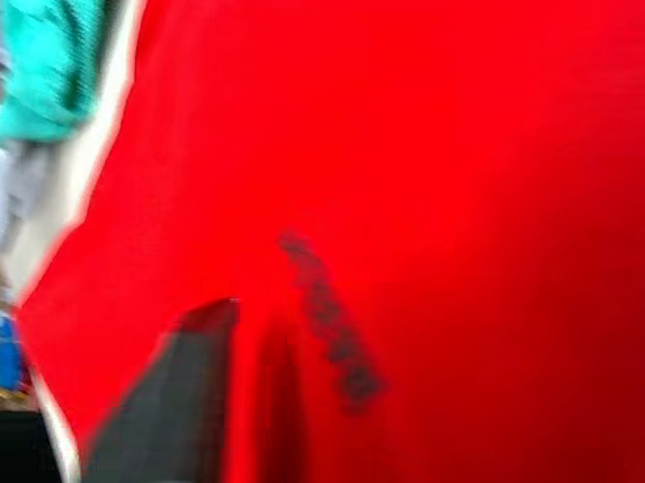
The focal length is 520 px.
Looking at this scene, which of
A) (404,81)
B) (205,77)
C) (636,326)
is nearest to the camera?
(636,326)

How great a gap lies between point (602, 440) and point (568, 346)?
1.4 cm

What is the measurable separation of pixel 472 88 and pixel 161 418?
0.08 meters

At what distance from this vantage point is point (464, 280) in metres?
0.09

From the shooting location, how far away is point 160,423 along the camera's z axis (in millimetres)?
62

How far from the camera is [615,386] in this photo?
77mm

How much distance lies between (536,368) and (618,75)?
0.160 feet

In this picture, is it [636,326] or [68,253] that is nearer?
[636,326]

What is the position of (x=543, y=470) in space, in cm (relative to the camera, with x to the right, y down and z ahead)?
(3.4, 3.5, 7.9)

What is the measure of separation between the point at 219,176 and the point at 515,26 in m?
0.09

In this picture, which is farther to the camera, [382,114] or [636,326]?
[382,114]

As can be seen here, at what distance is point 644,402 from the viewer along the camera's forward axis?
0.07 meters

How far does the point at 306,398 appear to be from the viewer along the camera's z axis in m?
0.10

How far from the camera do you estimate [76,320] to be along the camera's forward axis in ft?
0.66

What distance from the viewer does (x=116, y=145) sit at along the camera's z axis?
0.24 meters

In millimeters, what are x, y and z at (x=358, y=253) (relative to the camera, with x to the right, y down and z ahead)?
(7, 2, 102)

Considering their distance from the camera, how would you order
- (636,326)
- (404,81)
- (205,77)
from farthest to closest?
(205,77)
(404,81)
(636,326)

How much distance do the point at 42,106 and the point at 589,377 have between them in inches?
13.69

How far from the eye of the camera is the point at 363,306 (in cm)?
9.7

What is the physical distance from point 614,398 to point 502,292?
0.02 metres

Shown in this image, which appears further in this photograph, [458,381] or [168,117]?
[168,117]

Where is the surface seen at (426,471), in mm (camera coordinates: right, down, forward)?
(18, 40, 88)

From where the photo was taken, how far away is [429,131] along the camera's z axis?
0.10 metres
